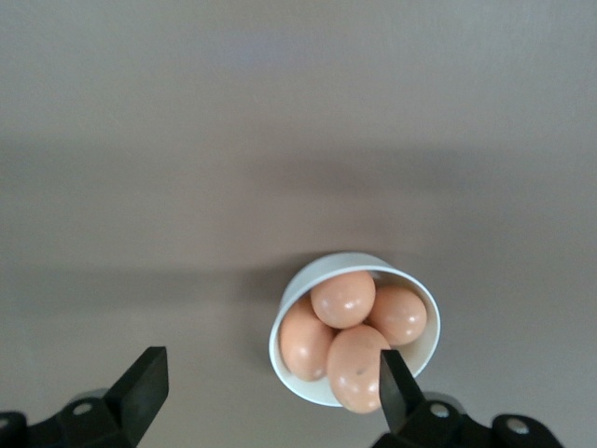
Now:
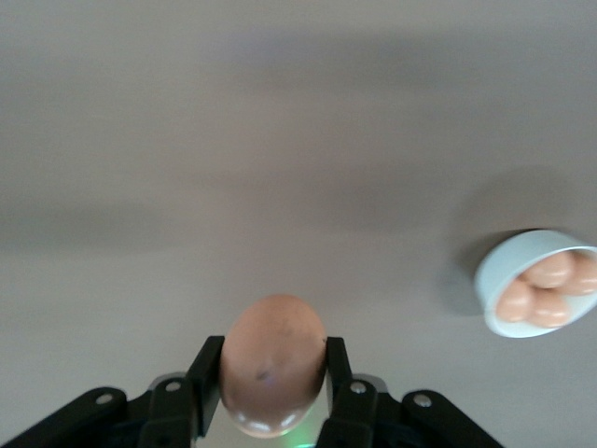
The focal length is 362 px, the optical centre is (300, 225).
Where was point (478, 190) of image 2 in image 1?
[247, 188]
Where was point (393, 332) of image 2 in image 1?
[188, 393]
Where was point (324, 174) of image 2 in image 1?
[15, 147]
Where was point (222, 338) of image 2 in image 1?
on the gripper
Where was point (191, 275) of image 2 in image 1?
out of view
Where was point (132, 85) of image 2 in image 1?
out of view
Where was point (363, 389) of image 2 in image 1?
on the gripper
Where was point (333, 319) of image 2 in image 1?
[92, 367]
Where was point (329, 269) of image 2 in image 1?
[64, 290]
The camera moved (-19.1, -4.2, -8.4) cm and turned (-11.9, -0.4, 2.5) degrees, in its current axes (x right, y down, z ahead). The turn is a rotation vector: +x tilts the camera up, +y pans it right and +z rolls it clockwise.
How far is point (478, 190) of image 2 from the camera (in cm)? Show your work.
Same point in image 1: (247, 188)
Lens distortion: small
With the camera's turn undone = (247, 188) rotated by (11.9, 0.4, -2.5) degrees = (244, 112)
Disparity in x = 244 − 478 = -234 px
Pixels from centre = 244 − 300 = -56 px
Depth = (focal length × move right − pixels from centre × move ahead) ÷ disparity = (362 × (-19.1) − (-56) × (-8.4)) ÷ (-234) = (-6914.2 − 470.4) ÷ (-234) = -7384.6 ÷ (-234) = 31.6 cm
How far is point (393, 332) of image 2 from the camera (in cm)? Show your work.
Same point in image 1: (188, 393)
Lens distortion: small
With the camera's turn undone = (188, 393) rotated by (11.9, 0.4, -2.5) degrees = (204, 313)
Disparity in x = 204 − 393 = -189 px
Pixels from centre = 204 − 300 = -96 px
Depth = (focal length × move right − pixels from centre × move ahead) ÷ disparity = (362 × (-19.1) − (-96) × (-8.4)) ÷ (-189) = (-6914.2 − 806.4) ÷ (-189) = -7720.6 ÷ (-189) = 40.8 cm
